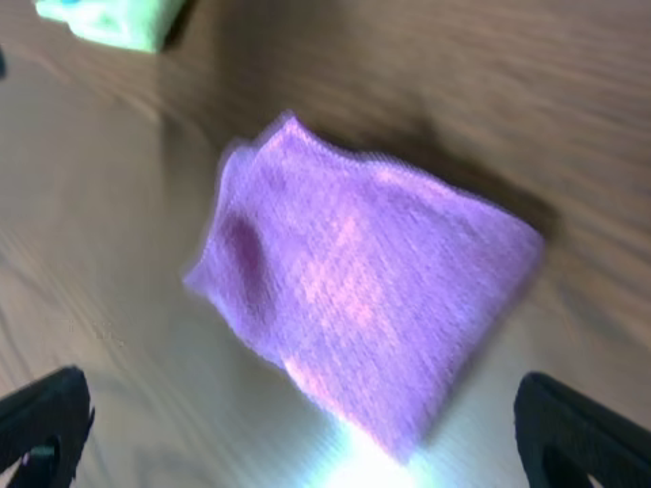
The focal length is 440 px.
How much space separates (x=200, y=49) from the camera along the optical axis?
1.128 feet

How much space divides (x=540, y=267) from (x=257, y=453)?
0.610 feet

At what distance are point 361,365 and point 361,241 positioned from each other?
0.182ft

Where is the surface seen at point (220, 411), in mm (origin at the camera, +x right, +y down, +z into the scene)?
(-67, 106, 274)

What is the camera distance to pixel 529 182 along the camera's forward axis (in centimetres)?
21.9

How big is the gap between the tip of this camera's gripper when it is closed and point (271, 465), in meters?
0.18

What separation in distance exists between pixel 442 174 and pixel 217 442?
0.21 metres

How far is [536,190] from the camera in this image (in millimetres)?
217

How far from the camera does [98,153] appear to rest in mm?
380

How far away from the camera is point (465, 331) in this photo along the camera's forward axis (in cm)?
19.0

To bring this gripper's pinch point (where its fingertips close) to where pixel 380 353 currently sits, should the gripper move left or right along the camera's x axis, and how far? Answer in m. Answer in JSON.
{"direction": "right", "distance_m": 0.030}

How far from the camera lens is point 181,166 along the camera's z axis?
12.98 inches

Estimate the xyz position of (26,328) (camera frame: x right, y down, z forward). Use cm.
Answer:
(-27.3, 7.7, 38.2)

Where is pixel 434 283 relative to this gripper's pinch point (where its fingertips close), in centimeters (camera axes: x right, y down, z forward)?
(5.2, -1.7, 9.6)

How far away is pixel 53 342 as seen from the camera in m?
0.36

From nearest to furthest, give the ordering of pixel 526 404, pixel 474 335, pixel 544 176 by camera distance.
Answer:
pixel 526 404 < pixel 474 335 < pixel 544 176

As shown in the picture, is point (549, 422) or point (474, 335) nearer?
point (549, 422)

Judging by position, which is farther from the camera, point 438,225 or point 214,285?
point 214,285

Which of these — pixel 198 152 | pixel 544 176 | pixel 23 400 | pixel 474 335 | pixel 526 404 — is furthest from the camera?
pixel 198 152

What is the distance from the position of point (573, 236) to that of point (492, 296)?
0.05 metres

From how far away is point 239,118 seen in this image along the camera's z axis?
31.2 cm

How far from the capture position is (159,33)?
34.9 centimetres

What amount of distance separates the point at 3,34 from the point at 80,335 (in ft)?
1.39

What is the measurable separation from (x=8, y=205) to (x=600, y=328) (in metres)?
0.51

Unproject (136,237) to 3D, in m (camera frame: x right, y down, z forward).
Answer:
(-0.149, -0.005, 0.338)

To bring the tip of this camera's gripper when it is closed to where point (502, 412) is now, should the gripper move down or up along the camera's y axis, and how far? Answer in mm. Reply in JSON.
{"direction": "down", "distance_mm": 43}
